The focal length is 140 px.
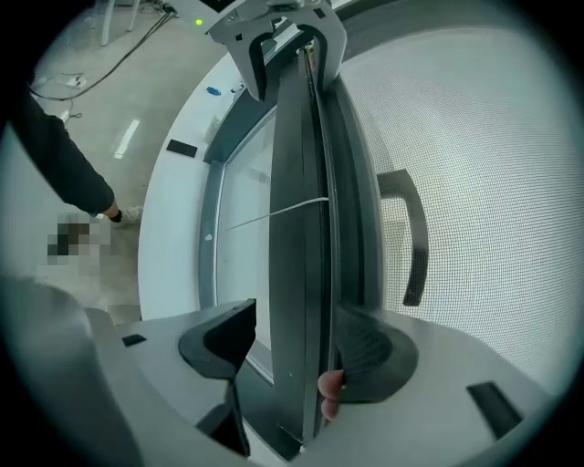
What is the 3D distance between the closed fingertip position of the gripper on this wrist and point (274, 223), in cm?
9.7

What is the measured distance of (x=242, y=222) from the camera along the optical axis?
0.484 m

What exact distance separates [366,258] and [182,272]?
774 mm

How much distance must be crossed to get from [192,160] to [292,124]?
747 millimetres

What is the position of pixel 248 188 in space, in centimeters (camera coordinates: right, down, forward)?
(-16.9, -16.8, 47.5)

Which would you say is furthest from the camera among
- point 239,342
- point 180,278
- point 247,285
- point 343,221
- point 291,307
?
point 180,278

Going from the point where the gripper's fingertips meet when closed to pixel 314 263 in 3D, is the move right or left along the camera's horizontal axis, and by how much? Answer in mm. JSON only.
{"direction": "right", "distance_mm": 25}

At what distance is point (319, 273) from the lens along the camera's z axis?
11.3cm

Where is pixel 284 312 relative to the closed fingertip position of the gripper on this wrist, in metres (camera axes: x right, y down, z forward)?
(-0.005, 0.038, 0.040)

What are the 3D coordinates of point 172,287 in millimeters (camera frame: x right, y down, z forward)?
(-592, 261, 514)

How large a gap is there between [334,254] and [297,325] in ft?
0.258

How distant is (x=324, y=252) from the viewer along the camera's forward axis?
11.1cm

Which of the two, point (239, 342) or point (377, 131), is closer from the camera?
point (239, 342)

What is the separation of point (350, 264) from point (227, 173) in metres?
0.747

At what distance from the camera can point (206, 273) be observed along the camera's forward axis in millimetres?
593

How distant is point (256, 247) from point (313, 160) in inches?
12.99

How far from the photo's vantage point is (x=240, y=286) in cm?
46.2

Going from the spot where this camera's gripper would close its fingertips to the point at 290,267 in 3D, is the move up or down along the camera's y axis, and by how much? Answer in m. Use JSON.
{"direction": "up", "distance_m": 0.021}

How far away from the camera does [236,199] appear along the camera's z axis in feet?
1.747

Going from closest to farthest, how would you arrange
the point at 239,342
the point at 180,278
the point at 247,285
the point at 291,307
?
the point at 239,342
the point at 291,307
the point at 247,285
the point at 180,278

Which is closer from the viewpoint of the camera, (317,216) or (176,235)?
(317,216)

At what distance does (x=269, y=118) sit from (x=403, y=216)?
0.553 metres

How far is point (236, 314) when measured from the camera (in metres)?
0.067

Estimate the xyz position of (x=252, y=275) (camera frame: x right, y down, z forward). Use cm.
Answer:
(-13.5, 13.0, 41.8)

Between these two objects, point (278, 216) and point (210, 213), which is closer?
point (278, 216)

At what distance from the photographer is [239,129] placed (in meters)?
0.473

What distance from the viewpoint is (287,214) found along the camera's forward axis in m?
0.152
